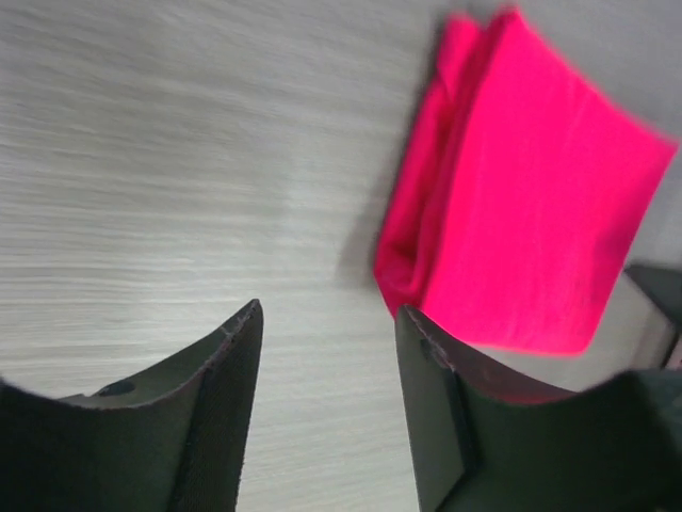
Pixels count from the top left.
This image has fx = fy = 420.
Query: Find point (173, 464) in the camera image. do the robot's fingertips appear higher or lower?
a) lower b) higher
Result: b
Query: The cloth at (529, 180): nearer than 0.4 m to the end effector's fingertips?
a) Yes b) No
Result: a
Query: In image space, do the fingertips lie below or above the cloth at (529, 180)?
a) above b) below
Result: b
